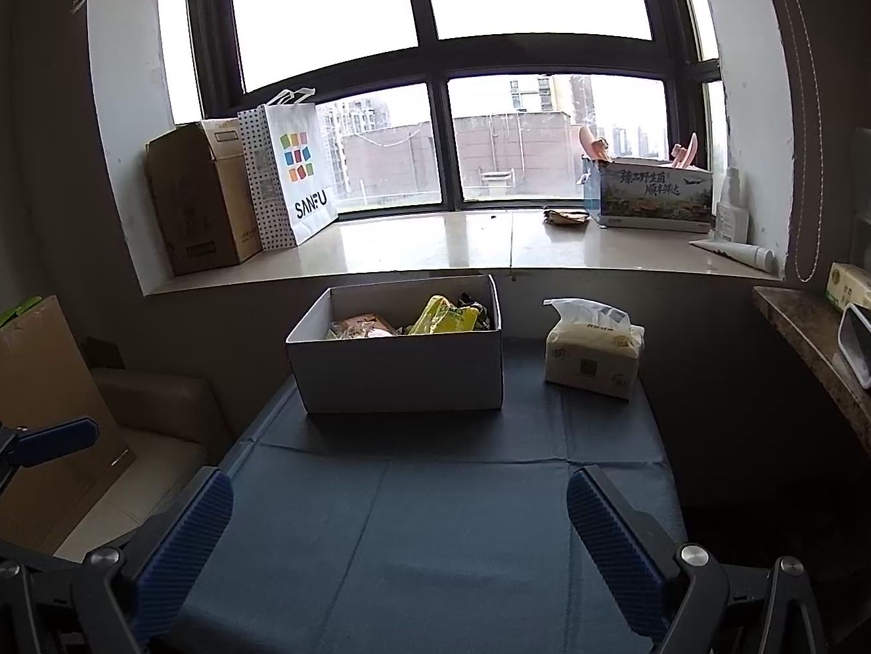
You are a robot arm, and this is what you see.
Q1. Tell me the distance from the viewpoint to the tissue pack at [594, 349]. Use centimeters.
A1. about 50.0 centimeters

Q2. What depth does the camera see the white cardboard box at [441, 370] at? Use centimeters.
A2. about 52.3 centimeters

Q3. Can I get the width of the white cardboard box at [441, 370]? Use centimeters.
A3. about 28.6 centimeters

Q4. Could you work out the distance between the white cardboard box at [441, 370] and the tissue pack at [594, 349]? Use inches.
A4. about 8.4 inches

